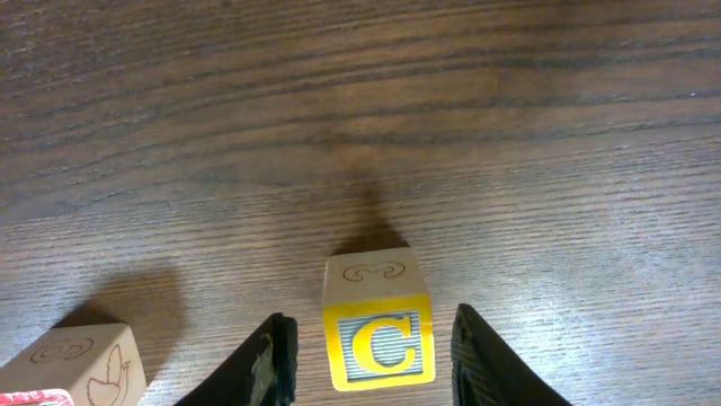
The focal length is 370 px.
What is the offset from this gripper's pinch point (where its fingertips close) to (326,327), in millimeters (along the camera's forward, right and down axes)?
(4, -9, 0)

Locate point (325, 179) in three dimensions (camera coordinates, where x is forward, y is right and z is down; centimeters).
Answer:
(11.7, -1.2, -0.8)

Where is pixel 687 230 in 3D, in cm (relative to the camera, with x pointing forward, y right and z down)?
(12.6, 11.4, 0.9)

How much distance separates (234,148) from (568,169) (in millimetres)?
107

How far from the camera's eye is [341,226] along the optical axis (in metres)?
0.122

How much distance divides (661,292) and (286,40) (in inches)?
6.18

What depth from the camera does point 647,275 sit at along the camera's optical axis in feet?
0.430

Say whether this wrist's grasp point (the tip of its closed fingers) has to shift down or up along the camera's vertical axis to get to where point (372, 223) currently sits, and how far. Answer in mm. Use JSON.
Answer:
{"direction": "up", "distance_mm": 27}

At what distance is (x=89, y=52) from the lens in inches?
4.10

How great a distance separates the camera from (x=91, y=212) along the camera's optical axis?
0.389 feet

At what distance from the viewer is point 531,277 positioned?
0.427 ft

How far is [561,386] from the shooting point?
0.145 metres

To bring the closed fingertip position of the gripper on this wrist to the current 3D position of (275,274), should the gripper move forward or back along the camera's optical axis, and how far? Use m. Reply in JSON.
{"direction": "forward", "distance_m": 0.032}

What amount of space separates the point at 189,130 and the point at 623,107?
134mm

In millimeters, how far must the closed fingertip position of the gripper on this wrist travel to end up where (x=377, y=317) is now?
7

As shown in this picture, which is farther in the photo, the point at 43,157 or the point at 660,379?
the point at 660,379

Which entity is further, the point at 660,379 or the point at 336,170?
the point at 660,379

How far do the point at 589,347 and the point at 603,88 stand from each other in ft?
0.316

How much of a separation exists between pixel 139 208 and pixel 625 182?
16.0 cm

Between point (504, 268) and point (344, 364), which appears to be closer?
point (344, 364)

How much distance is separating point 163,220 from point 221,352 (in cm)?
5.4

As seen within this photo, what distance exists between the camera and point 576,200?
122 millimetres

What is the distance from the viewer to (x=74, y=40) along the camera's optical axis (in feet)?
0.338

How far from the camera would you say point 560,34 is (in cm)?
10.6

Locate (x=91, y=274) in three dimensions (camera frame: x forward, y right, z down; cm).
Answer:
(12.5, -9.3, 2.5)
